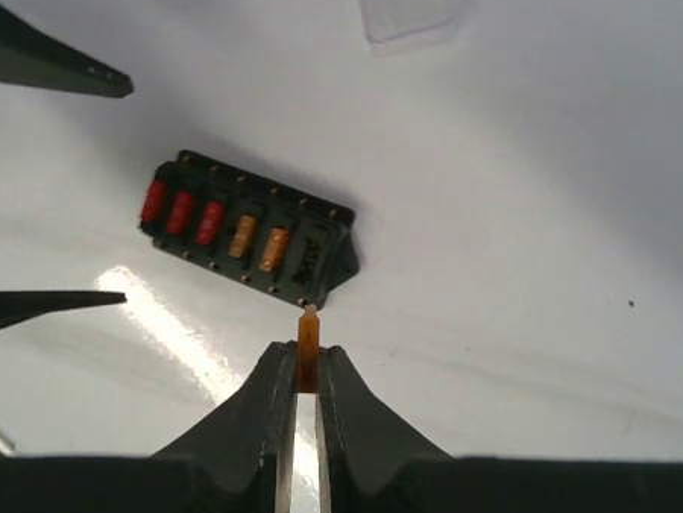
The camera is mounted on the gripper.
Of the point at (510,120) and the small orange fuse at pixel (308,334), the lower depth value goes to the small orange fuse at pixel (308,334).
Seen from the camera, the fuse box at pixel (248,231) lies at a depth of 10 in.
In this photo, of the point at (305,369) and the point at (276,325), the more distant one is the point at (276,325).
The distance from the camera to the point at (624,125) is 10 in.
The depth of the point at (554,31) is 10 in.
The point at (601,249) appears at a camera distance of 10 in.
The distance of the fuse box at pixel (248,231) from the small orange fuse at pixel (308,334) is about 5 in.
